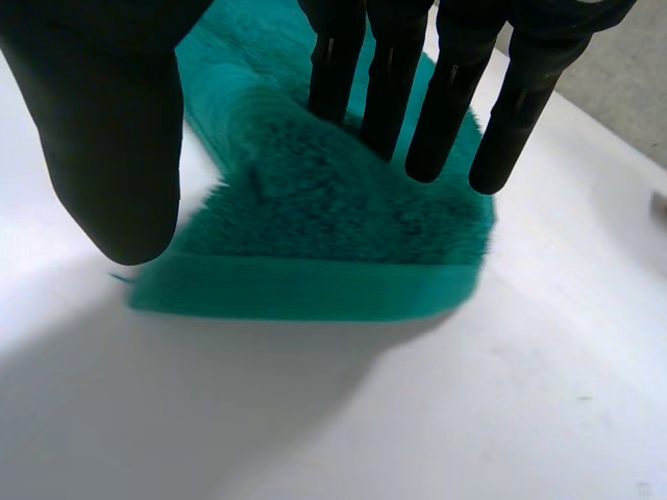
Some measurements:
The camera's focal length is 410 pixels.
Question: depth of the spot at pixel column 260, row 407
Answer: 11.1 cm

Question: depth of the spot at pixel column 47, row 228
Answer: 12.0 cm

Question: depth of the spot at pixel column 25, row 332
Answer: 9.9 cm

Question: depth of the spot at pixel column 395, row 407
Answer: 12.9 cm

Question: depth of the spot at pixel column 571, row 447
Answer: 15.0 cm

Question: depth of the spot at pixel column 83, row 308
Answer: 10.9 cm

